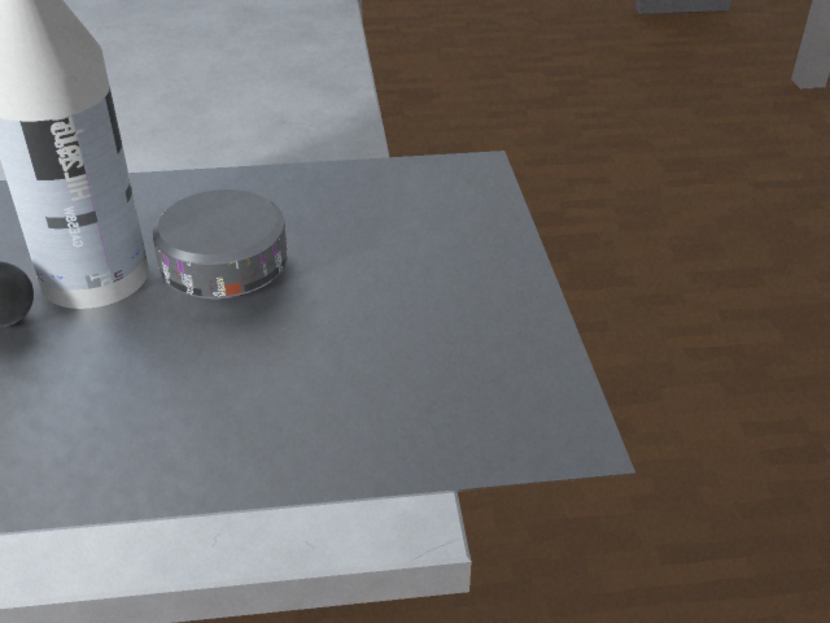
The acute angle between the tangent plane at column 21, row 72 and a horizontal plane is 63°.
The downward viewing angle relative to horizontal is 39°.
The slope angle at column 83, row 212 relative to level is 90°.
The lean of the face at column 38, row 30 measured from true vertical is 27°.
